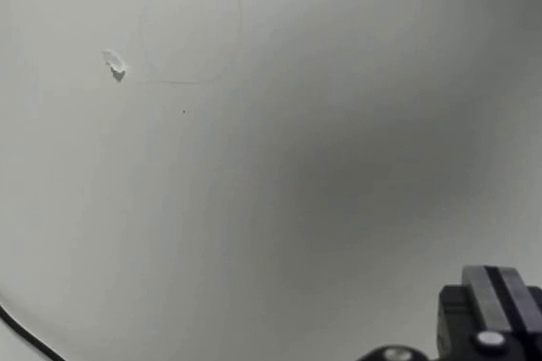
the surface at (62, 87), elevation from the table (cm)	0.0
